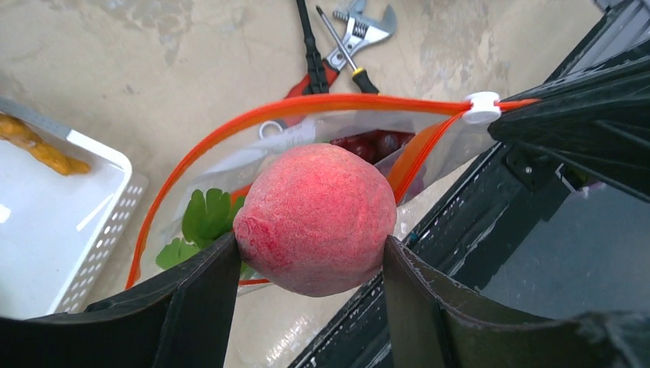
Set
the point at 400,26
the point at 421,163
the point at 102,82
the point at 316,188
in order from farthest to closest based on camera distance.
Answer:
1. the point at 400,26
2. the point at 102,82
3. the point at 421,163
4. the point at 316,188

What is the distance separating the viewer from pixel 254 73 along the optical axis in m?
0.421

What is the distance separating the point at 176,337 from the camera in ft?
0.264

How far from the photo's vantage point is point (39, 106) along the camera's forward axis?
14.57 inches

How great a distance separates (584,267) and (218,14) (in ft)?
2.038

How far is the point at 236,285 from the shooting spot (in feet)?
0.433

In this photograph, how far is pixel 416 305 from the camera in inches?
3.57

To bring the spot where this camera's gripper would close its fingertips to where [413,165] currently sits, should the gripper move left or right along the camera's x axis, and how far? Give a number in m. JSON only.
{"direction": "right", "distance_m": 0.048}

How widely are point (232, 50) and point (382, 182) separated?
0.353 m

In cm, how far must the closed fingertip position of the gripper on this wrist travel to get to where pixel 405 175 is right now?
5.5

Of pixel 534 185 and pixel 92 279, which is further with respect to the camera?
pixel 534 185

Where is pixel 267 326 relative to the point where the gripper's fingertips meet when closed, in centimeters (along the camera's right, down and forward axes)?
(-6.7, 14.6, 25.0)

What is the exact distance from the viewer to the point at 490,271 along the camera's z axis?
452mm

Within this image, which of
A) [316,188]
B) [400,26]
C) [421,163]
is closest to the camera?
[316,188]

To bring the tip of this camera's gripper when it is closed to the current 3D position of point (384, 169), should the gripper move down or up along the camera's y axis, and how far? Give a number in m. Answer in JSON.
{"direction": "up", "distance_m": 0.033}

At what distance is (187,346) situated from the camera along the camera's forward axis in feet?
0.284

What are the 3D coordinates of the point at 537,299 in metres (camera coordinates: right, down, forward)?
(0.295, 0.161, 0.463)

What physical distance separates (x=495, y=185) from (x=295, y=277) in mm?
421

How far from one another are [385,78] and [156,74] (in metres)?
0.292

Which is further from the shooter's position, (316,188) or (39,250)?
(39,250)

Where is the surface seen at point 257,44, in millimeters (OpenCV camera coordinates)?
(-93, -182, 425)

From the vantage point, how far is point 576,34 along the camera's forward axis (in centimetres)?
52.8

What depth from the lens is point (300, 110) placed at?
0.527 ft

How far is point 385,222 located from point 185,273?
8.0cm

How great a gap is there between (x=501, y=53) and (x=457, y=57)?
0.076 m

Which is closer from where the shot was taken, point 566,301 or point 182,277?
point 182,277

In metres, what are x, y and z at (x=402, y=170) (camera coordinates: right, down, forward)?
(0.036, -0.007, 0.162)
